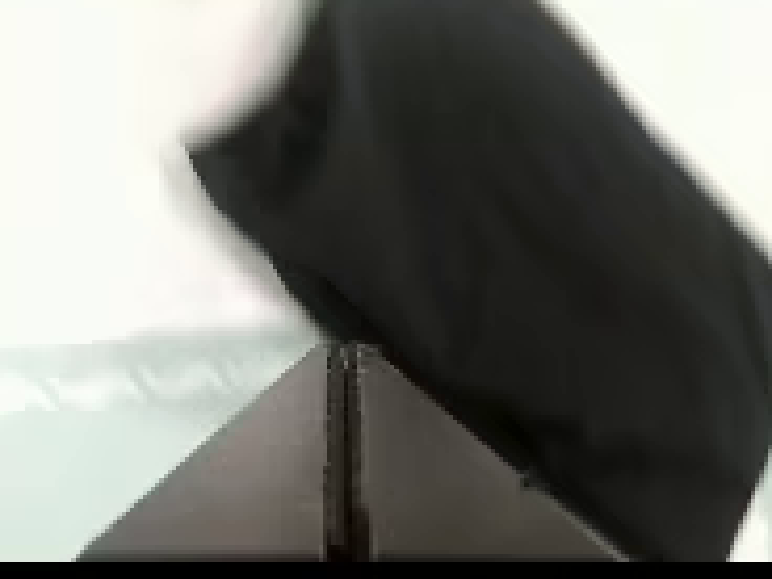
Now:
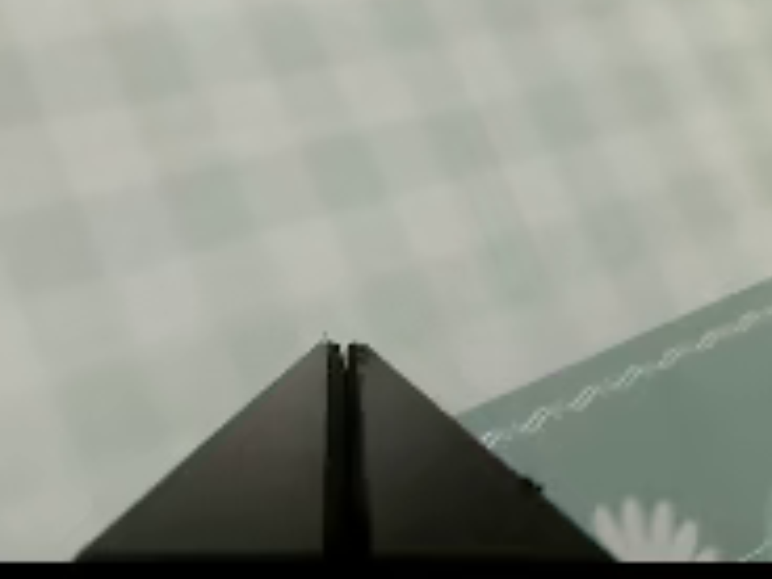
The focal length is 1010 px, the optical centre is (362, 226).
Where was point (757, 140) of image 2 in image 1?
out of view
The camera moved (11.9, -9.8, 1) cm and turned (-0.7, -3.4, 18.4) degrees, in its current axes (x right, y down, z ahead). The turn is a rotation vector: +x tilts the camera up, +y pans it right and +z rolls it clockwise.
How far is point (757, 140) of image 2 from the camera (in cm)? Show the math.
Same point in image 1: out of view, so can't triangulate
Estimated depth ≈ 61.4 cm
